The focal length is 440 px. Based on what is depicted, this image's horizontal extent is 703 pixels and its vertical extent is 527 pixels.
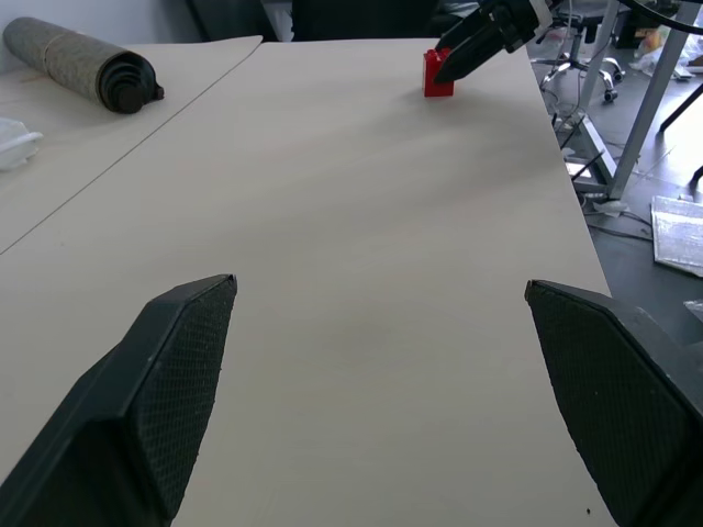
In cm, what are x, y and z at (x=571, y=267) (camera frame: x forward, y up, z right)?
(25.2, -0.1, 12.9)

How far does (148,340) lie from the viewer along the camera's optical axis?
6.6 cm

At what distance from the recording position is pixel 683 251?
1228mm

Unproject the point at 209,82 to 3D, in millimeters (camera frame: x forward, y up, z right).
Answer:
(572, 243, -189)

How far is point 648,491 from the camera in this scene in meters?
0.062

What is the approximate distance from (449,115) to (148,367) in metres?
0.420

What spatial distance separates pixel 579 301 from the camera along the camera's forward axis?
0.264 feet

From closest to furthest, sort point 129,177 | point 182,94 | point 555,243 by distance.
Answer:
point 555,243 < point 129,177 < point 182,94

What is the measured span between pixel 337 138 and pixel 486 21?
7.26 inches

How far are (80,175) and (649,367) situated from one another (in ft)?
1.504

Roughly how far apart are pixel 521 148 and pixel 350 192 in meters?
0.155

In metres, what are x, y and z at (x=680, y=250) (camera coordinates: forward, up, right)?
(1.232, 0.042, 0.947)

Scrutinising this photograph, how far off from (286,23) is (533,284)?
1179mm

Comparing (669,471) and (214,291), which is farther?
(214,291)

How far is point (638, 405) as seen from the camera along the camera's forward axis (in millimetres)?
64

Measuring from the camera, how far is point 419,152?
0.377 m

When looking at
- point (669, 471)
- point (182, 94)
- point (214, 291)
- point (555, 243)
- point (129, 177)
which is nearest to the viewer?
point (669, 471)

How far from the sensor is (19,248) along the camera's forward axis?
0.319 meters

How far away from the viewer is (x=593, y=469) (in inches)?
2.93

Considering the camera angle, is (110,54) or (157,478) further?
(110,54)

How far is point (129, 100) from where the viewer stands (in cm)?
49.6

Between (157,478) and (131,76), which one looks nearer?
(157,478)

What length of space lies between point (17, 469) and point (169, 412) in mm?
19
